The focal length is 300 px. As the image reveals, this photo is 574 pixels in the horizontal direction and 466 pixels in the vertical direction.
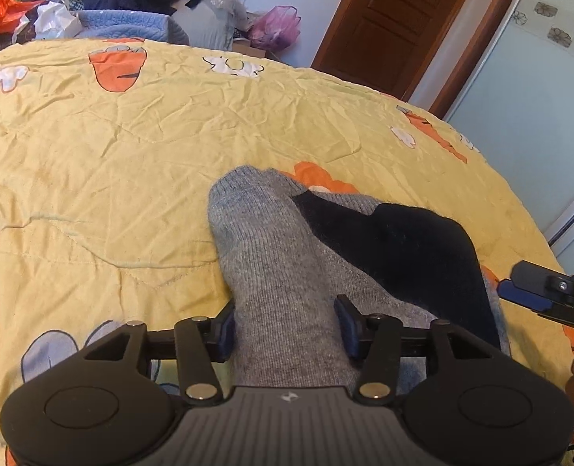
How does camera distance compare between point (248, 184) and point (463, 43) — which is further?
point (463, 43)

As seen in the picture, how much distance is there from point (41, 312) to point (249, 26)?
6.320ft

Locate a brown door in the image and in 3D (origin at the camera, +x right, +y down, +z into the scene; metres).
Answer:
(387, 23), at (0.759, -1.587, 1.720)

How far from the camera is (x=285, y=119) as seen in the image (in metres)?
0.334

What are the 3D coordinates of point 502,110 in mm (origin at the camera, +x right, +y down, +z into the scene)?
(852, -489, 863)

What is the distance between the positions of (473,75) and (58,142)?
4.705ft

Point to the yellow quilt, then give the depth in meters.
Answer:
(115, 169), 0.198 meters

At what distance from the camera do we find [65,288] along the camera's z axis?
12.7 cm

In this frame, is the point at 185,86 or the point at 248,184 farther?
the point at 185,86

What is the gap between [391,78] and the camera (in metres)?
2.088

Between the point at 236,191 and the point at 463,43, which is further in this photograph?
the point at 463,43

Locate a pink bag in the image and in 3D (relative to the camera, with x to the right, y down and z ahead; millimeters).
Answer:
(273, 27), at (-85, -1269, 1498)

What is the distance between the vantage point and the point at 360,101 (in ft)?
1.615

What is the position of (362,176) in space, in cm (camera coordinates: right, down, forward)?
(8.3, -6.2, 31.2)

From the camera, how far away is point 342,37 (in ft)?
5.929

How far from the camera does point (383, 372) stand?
0.213ft

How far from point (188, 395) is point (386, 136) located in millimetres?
435

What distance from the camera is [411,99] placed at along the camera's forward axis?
2206 millimetres

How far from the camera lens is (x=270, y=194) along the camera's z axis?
165 mm

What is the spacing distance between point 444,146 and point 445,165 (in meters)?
0.109

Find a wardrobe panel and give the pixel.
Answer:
(529,110)
